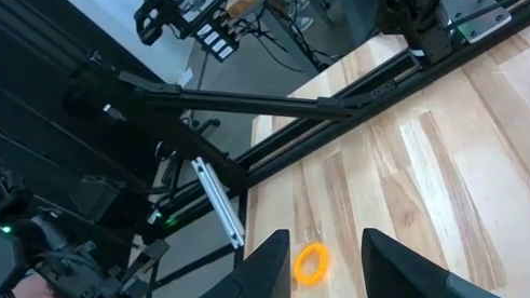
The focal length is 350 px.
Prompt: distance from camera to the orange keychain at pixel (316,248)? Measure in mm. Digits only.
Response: 437

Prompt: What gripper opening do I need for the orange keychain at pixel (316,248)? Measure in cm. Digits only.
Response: 5.5

